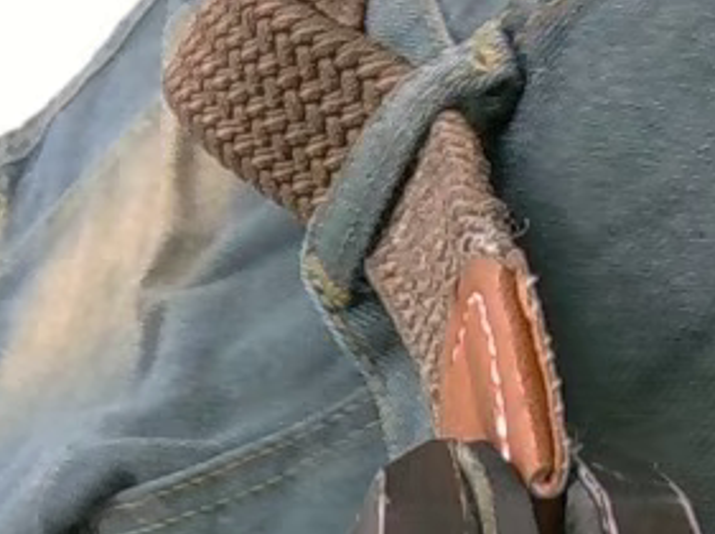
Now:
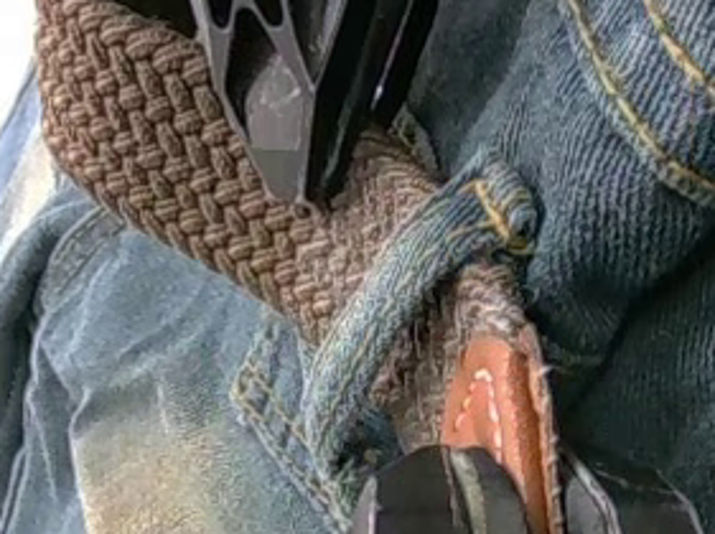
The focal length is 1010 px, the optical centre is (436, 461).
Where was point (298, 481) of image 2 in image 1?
hidden
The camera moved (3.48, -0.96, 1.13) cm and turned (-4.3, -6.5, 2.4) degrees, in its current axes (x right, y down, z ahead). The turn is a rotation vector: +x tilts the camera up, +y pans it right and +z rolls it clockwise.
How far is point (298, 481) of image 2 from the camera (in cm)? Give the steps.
Match in image 1: hidden, so can't triangulate
Estimated depth ≈ 18.5 cm
